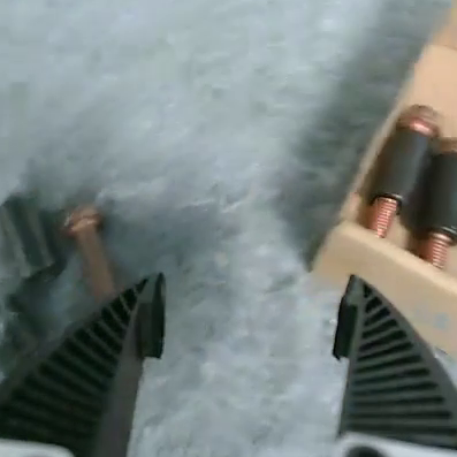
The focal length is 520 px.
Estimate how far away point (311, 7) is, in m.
0.28
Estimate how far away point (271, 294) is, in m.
0.21
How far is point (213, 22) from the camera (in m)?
0.27
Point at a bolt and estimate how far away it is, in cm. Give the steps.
Position in the image: (82, 223)
Opposite edges: (79, 207), (97, 298)
Size in the image = sqrt((97 - 79)^2 + (298 - 207)^2) = 93 px
Actual size: about 3.8 cm
Depth = focal length * actual size / size in the image = 520 * 3.8 / 93 = 21.2 cm
